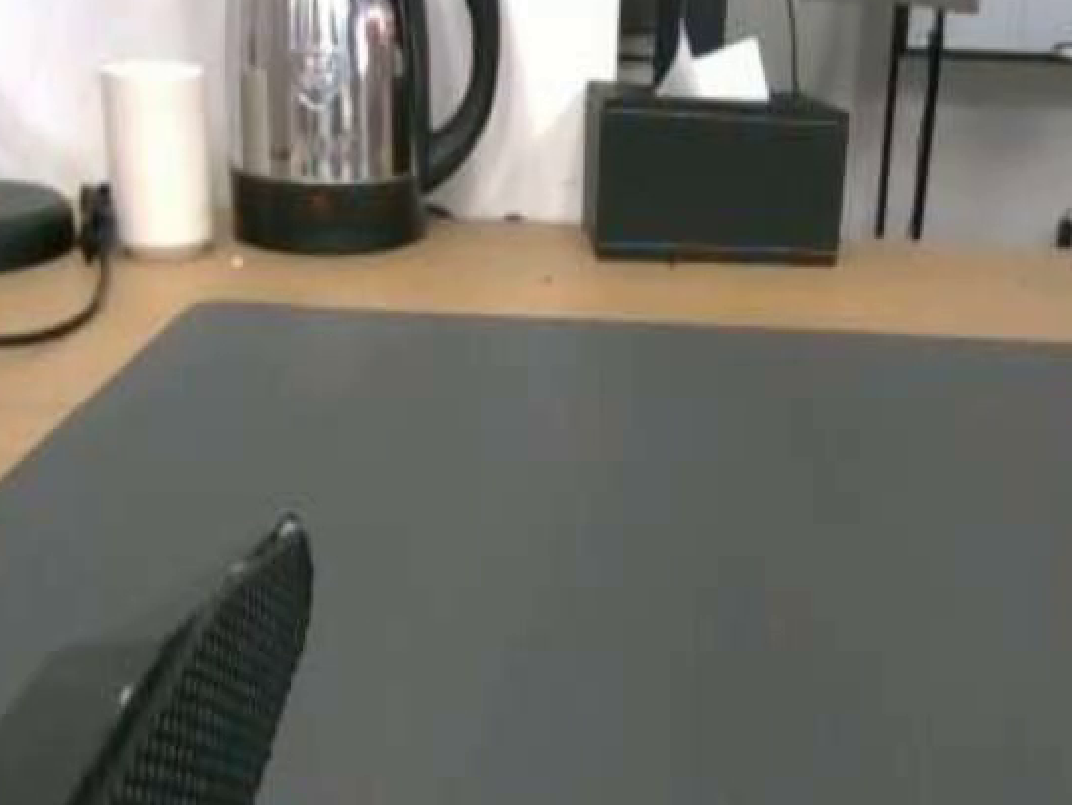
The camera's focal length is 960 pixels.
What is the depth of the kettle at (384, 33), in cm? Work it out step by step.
True span ~ 19.9 cm
Edges: (230, 33), (499, 33)
Span in pixels = 499 - 230 = 269 px
Distance = focal length * true span / span in pixels = 960 * 19.9 / 269 = 71.0 cm
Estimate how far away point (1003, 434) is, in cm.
49.4
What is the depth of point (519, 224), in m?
0.84
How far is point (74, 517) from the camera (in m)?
0.36
